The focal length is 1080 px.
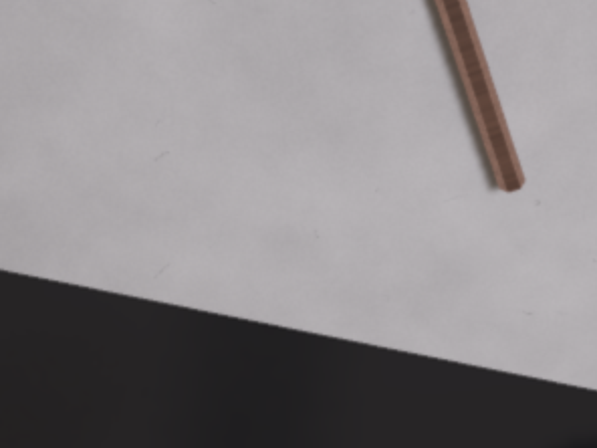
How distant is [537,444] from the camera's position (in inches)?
12.87

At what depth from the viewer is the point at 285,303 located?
0.304 metres

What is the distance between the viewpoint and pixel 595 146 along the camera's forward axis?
0.277 meters

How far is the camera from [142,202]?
0.950 feet

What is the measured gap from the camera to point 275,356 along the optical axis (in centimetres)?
31.4

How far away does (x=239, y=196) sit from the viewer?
0.944 feet

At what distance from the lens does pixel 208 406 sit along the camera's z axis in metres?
0.323

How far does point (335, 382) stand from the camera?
318 mm
